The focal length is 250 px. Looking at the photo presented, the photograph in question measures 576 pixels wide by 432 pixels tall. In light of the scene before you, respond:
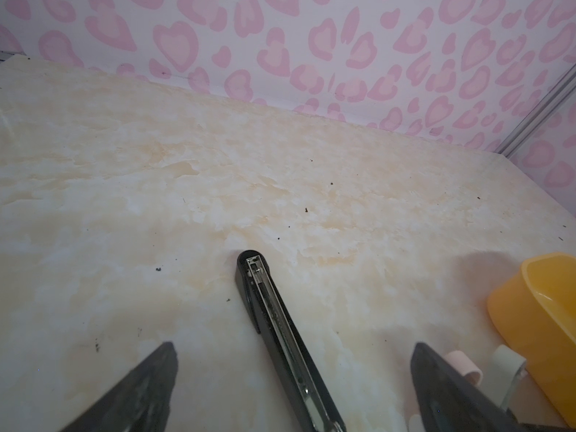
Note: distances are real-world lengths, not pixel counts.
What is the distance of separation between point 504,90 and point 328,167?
1.838ft

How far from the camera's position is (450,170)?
1.770 feet

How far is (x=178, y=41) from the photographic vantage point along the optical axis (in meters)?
0.440

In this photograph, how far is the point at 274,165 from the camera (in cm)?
37.9

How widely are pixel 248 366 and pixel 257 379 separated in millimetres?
11

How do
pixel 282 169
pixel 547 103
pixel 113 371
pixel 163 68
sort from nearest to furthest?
pixel 113 371 → pixel 282 169 → pixel 163 68 → pixel 547 103

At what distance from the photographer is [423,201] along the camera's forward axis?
42.9 centimetres

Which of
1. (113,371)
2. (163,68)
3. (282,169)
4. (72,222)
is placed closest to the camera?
(113,371)

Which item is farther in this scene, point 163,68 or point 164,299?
point 163,68

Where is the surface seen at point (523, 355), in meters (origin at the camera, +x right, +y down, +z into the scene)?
(0.250, 0.138, 0.256)

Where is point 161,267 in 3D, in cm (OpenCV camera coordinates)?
(-11.8, 4.5, 23.0)

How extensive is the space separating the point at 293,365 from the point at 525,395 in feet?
0.822

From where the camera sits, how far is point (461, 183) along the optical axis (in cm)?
51.5

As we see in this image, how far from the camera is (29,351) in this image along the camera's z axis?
16.9cm

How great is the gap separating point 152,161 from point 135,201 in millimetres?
67

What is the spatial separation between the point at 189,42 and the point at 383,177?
0.417 m

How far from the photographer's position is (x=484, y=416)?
0.195ft

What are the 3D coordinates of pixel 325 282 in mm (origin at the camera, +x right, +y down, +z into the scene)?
(41, 68, 267)

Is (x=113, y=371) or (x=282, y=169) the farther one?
(x=282, y=169)

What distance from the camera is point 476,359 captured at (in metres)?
0.254

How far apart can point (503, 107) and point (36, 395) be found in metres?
0.957

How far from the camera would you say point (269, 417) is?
0.178 metres

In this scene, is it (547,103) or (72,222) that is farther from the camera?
(547,103)
